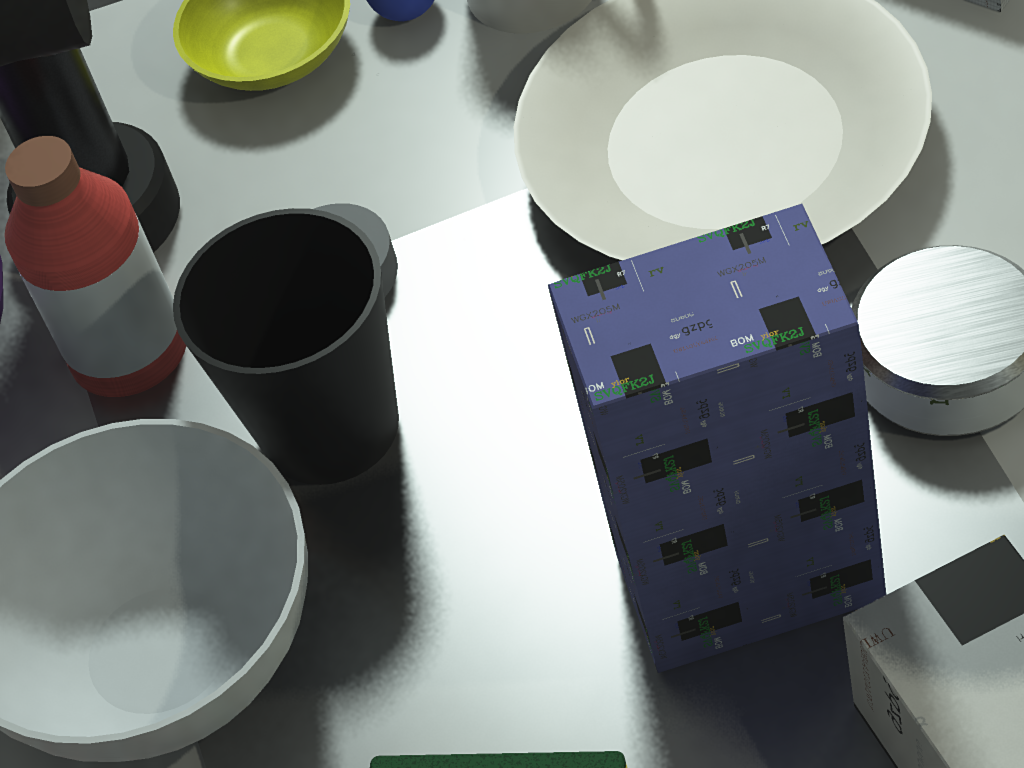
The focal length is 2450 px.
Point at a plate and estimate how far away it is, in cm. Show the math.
Position in the image: (720, 118)
Edges: (514, 130), (927, 130)
Size in pixels = 927 − 514 = 413 px
True size ≈ 19.7 cm
Distance from the camera = focal length × true size ÷ size in pixels = 2450 × 19.7 ÷ 413 = 116.9 cm
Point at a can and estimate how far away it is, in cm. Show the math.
Position in the image: (944, 340)
Edges: (938, 246), (938, 435)
Size in pixels = 435 − 246 = 189 px
True size ≈ 8.7 cm
Distance from the camera = focal length × true size ÷ size in pixels = 2450 × 8.7 ÷ 189 = 112.8 cm
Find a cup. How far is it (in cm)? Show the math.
Position in the image: (291, 315)
Edges: (230, 226), (389, 447)
Size in pixels = √((389 − 230)² + (447 − 226)²) = 272 px
True size ≈ 12.3 cm
Distance from the camera = focal length × true size ÷ size in pixels = 2450 × 12.3 ÷ 272 = 110.8 cm
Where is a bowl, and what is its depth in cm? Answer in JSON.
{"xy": [143, 588], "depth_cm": 108.0}
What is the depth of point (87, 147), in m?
1.162
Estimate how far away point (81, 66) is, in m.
1.141
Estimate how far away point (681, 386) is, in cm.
87.3
